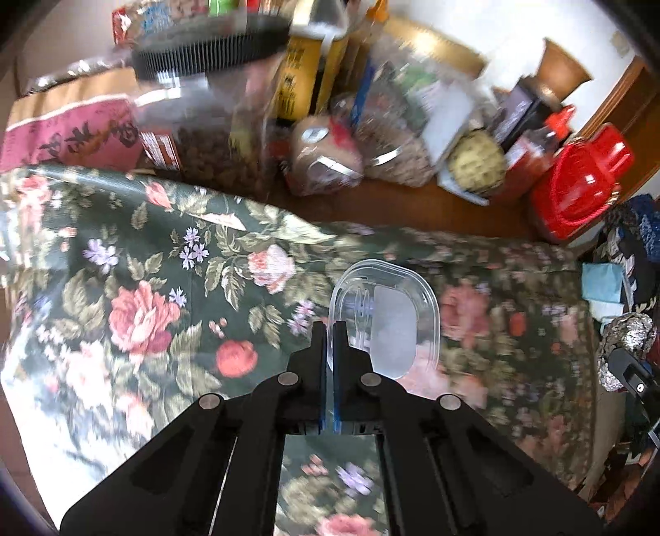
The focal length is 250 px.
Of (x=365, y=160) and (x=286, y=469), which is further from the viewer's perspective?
(x=365, y=160)

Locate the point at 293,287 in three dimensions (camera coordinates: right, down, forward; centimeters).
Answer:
(-2.5, 1.5, 17.1)

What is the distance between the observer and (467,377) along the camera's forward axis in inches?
6.45

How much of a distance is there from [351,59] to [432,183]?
0.582ft

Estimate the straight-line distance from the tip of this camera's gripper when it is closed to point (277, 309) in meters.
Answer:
0.047

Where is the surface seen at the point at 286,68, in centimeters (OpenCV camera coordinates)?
(-3.7, -16.6, 16.4)

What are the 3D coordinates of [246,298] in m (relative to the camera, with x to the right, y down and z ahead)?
(-0.055, 0.022, 0.160)

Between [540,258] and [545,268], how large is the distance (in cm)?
1.5

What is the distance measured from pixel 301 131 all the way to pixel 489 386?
0.260 m

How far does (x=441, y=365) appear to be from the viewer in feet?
0.541

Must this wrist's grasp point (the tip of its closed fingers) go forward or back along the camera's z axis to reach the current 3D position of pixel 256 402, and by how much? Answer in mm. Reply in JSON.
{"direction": "back", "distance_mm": 65}

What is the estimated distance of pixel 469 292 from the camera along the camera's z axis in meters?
0.195

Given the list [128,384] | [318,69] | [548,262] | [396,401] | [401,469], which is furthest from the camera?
[548,262]

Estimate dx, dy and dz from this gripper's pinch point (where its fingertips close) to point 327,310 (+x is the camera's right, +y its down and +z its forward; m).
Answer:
(-0.002, -0.005, 0.039)

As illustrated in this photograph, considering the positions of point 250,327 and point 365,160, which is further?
point 365,160

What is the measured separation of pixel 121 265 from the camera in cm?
12.4

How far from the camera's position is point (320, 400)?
0.236ft

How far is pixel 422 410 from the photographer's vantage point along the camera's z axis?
6.7cm

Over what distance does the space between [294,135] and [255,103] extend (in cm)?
7.0

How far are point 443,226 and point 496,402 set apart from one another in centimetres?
17.3

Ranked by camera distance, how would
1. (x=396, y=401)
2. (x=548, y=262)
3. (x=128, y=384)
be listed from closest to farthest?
(x=396, y=401) → (x=128, y=384) → (x=548, y=262)

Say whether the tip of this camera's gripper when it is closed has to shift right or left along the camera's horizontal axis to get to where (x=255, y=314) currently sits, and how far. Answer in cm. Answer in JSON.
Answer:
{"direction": "left", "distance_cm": 4.9}

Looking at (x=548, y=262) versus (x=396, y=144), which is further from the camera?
(x=548, y=262)

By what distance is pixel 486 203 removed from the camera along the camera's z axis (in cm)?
25.5

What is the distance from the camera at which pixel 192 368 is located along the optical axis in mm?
134

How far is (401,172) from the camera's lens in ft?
0.740

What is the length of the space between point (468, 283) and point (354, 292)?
4.49 inches
